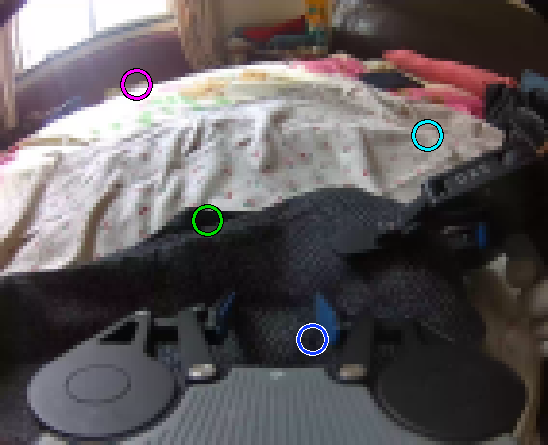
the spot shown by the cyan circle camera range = 34.3 cm
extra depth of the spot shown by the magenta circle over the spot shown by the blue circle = 122.6 cm
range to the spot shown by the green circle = 20.3 cm
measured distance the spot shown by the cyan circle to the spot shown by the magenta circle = 184.1 cm
